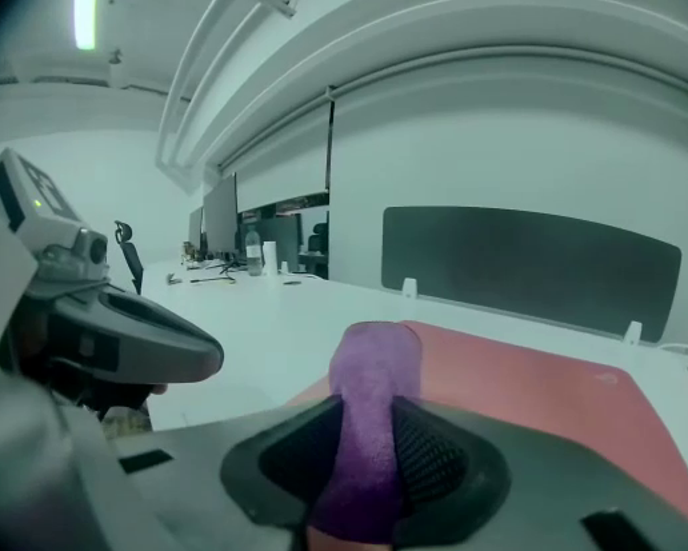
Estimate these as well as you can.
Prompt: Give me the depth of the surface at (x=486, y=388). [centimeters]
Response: Looks like 17.7 centimeters.

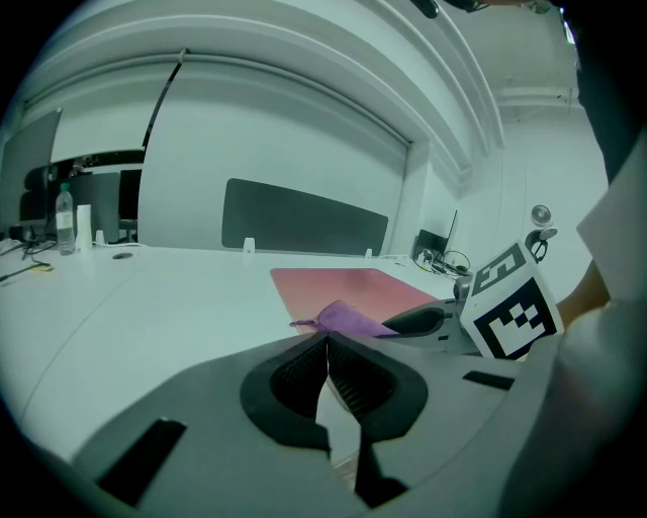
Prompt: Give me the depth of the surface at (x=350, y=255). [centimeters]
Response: Looks like 75.5 centimeters.

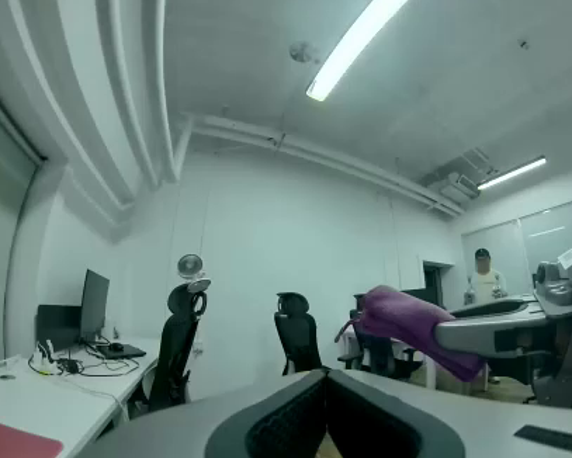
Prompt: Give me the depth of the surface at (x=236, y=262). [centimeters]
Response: Looks like 218.3 centimeters.

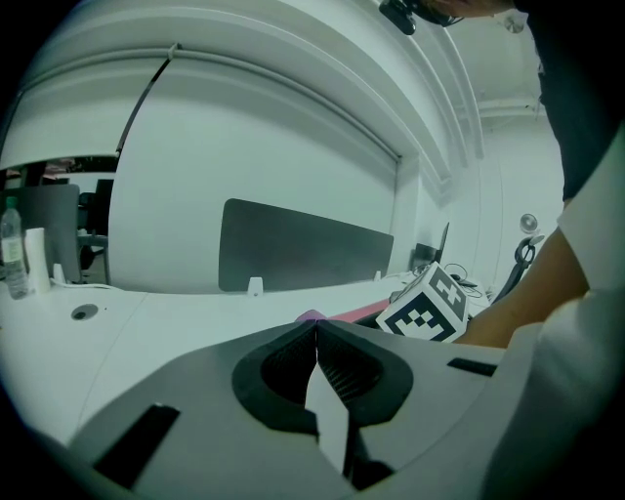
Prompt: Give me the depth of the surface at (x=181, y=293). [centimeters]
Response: Looks like 47.1 centimeters.

